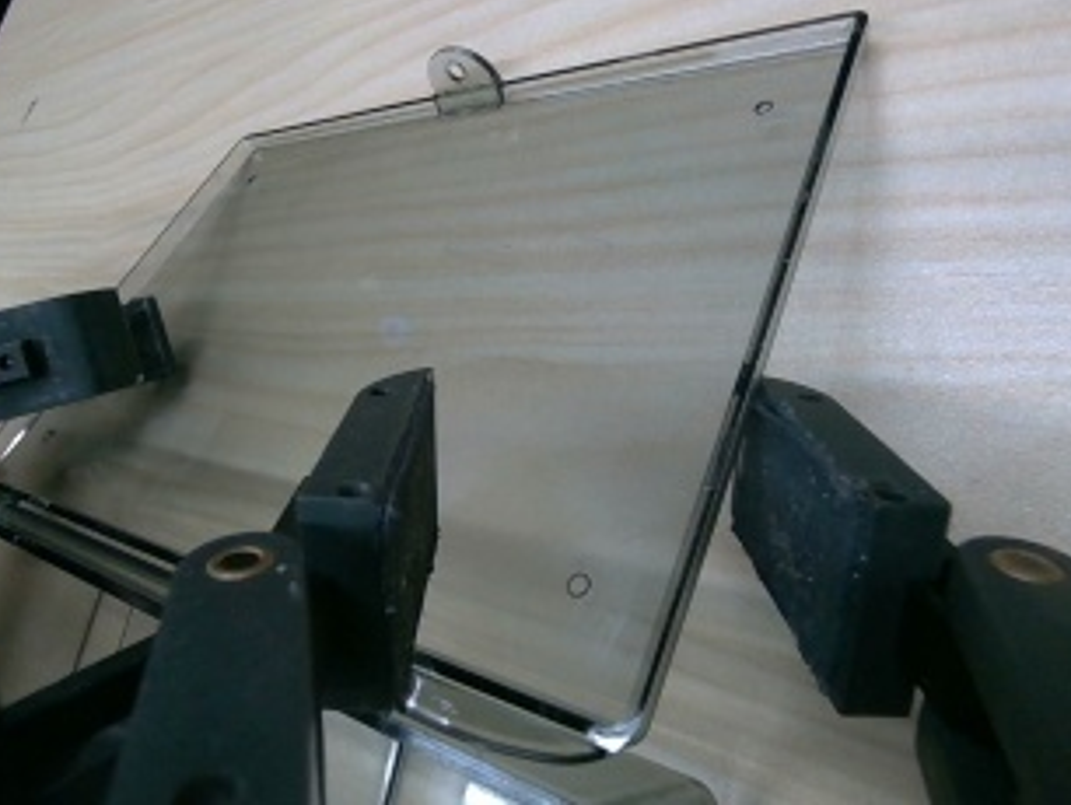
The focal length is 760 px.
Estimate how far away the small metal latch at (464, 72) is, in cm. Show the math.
True size ≈ 1.6 cm
Edge pixels: (460, 48), (470, 110)
Apparent size = √((470 − 460)² + (110 − 48)²) = 63 px
Distance = focal length × true size ÷ apparent size = 760 × 1.6 ÷ 63 = 19.3 cm
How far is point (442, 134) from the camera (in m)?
0.19
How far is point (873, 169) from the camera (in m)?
0.12
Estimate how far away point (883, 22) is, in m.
0.13
